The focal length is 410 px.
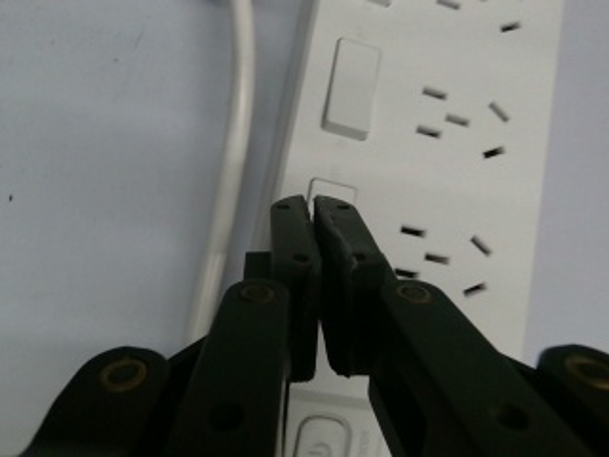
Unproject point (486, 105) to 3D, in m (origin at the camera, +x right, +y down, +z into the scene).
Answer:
(0.058, -0.039, 0.134)

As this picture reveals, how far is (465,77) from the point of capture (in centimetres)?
13.3

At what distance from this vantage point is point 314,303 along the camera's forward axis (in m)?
0.08

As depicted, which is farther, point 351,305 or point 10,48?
point 10,48

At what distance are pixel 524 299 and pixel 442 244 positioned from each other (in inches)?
1.27

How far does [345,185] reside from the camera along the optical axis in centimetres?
11.9

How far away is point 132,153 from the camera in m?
0.13

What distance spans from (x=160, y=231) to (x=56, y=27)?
73 mm

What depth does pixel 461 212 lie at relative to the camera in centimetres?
12.8

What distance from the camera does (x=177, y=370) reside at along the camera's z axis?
0.06 m

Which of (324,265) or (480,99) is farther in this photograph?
(480,99)

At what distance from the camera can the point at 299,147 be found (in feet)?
0.39

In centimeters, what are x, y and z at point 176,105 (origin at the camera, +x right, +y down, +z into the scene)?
(-4.2, -4.0, 13.3)

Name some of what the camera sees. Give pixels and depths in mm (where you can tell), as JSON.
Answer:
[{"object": "small square switch", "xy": [332, 191]}, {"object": "white cable", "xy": [235, 160]}, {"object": "strip", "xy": [471, 172], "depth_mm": 131}]

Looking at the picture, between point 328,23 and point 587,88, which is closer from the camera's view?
point 328,23

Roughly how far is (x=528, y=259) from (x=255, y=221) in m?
0.09

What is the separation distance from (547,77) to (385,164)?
6.7 centimetres

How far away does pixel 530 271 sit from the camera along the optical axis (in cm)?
13.3
